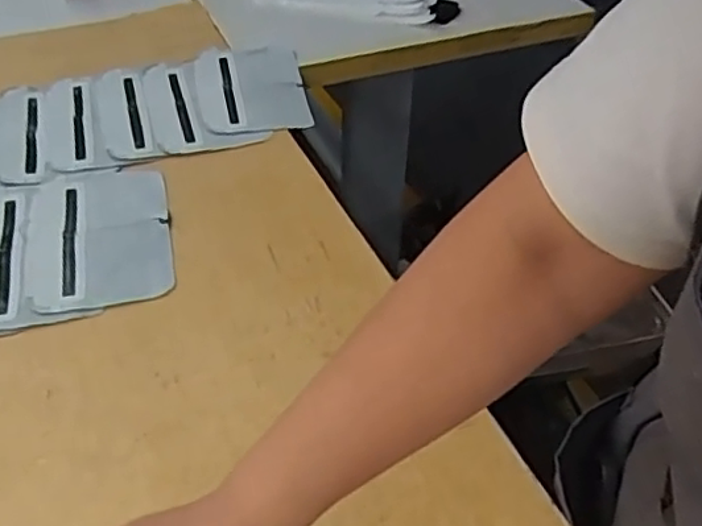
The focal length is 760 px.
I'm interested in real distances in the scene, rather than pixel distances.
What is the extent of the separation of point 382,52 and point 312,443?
72.7cm

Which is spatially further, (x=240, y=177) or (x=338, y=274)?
(x=240, y=177)

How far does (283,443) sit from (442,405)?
0.256 feet

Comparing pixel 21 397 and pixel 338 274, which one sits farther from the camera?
pixel 338 274

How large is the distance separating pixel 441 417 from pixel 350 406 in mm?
46

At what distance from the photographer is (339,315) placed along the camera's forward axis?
0.644m

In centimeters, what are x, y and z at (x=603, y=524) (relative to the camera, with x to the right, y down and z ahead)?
(16.1, 16.6, 49.3)

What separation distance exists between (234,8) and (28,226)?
0.479 meters

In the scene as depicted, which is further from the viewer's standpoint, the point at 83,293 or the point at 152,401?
the point at 83,293

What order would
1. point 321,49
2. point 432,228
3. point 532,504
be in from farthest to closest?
point 432,228 → point 321,49 → point 532,504

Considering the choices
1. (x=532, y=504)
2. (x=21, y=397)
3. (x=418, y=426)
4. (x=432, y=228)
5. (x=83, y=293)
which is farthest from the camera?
(x=432, y=228)

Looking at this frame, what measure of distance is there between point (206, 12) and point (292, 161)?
0.371 meters

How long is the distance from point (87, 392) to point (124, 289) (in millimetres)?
109

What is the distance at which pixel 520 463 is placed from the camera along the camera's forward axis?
0.550 meters

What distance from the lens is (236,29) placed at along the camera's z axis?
39.76 inches

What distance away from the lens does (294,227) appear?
73.4 cm

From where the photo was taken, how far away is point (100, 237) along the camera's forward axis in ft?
2.302

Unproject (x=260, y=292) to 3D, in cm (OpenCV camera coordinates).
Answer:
(-8.1, 2.6, 68.0)

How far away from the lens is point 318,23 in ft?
3.393

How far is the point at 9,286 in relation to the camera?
668 millimetres

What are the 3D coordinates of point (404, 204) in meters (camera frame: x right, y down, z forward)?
(0.101, -0.111, 1.440)

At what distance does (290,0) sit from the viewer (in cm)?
106.7

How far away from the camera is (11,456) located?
55.2 cm
